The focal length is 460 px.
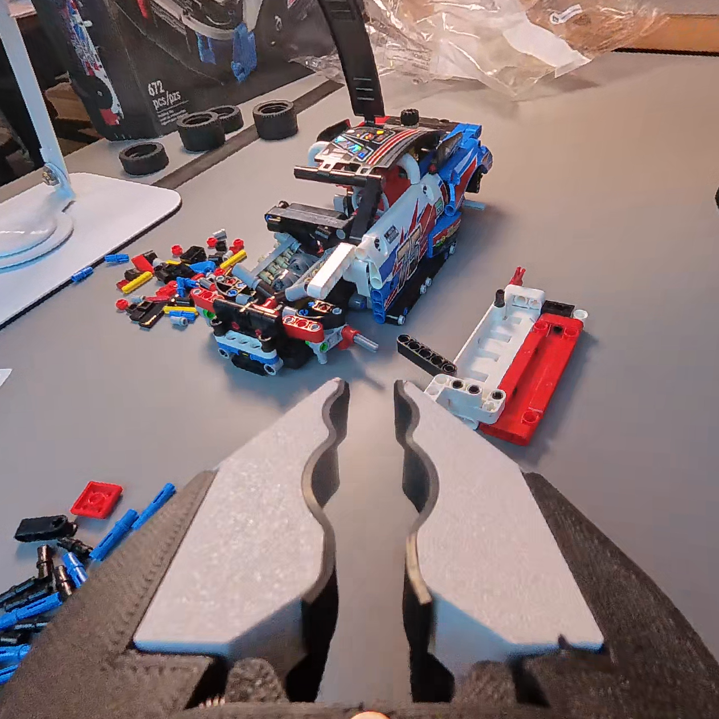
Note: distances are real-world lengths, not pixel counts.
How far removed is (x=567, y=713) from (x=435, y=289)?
10.49 inches

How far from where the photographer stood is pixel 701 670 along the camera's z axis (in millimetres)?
54

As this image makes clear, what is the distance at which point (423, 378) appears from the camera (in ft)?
0.799

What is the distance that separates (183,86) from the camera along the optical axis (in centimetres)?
54.9

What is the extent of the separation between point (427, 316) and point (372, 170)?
0.084 metres

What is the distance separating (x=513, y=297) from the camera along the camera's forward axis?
252 mm

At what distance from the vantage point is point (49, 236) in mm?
385

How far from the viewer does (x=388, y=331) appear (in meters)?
0.275

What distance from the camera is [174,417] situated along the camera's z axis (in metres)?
0.241

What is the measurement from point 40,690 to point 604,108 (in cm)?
58.6

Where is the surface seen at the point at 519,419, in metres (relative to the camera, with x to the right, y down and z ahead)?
(0.072, 0.029, 0.201)

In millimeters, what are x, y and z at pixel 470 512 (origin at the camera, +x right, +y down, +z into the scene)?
(21, 29, 81)

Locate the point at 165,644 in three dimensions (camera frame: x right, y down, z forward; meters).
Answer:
(-0.027, 0.040, 0.059)

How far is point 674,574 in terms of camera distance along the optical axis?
156mm

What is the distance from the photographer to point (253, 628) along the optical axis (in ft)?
0.199

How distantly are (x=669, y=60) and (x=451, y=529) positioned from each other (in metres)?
0.693
